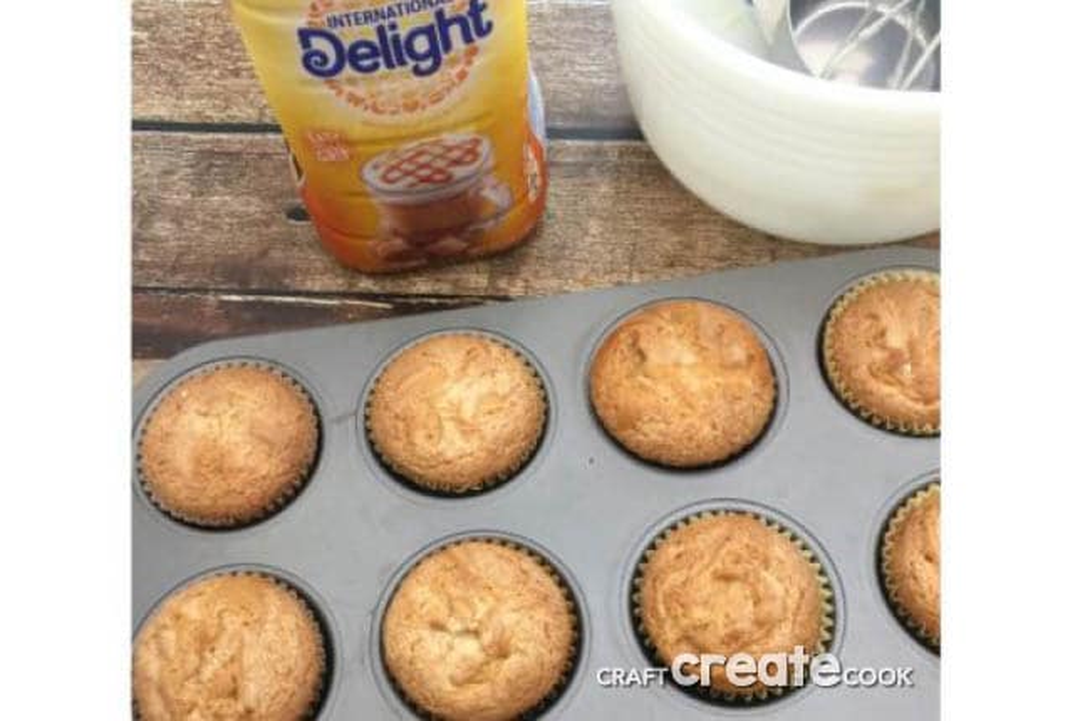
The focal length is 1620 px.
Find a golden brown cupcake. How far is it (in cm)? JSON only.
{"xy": [731, 594], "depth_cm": 55.9}
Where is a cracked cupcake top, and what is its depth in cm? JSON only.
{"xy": [683, 384], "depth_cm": 58.6}
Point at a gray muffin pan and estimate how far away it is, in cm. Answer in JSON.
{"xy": [576, 497], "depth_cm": 57.9}
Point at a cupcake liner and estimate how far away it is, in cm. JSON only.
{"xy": [708, 689], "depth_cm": 55.7}
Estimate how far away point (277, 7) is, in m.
0.50
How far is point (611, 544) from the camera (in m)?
0.57
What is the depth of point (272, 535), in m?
0.58
